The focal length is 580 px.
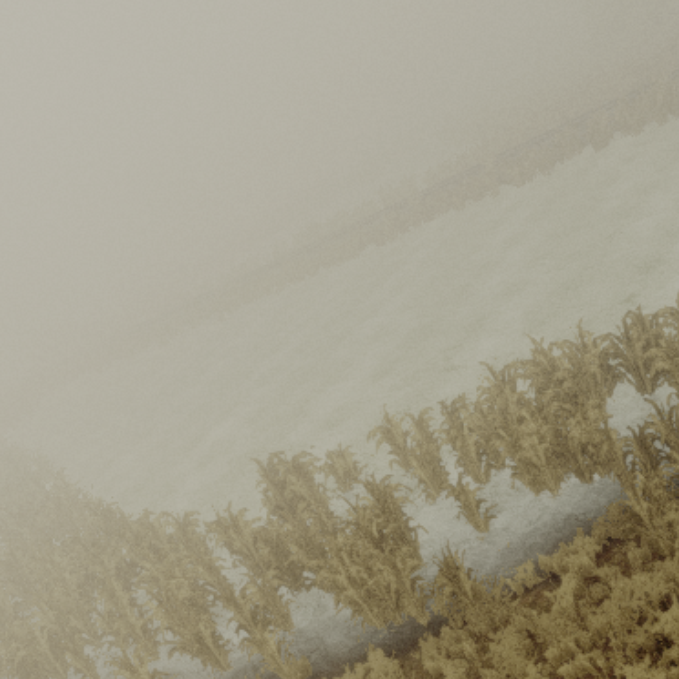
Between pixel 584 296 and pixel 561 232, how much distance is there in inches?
261

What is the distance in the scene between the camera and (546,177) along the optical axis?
29.8m

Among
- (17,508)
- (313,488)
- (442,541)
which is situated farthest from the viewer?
(17,508)

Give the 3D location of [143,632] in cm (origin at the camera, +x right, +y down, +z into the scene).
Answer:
(-385, 579, 1148)

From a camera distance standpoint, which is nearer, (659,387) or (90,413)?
(659,387)

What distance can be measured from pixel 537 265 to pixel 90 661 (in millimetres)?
18248

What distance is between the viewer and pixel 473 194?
1258 inches

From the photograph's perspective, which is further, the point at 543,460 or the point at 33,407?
the point at 33,407

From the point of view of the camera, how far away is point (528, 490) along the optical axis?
10826mm

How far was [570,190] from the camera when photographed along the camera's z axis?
88.4 ft

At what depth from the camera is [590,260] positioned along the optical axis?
1948 centimetres

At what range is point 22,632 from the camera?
12.9 metres

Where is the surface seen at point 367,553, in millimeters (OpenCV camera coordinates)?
(462, 3432, 9214)

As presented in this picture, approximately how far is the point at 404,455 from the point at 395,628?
13.8 feet

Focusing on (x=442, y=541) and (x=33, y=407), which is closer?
(x=442, y=541)

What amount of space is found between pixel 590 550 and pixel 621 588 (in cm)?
66

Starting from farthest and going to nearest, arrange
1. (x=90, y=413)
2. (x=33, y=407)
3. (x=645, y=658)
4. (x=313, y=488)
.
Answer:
1. (x=33, y=407)
2. (x=90, y=413)
3. (x=313, y=488)
4. (x=645, y=658)

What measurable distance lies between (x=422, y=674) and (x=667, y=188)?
1999cm

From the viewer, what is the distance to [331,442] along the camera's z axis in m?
17.3

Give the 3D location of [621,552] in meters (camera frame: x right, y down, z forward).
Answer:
(4.17, 3.15, 8.40)

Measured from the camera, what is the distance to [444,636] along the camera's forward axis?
8461 millimetres
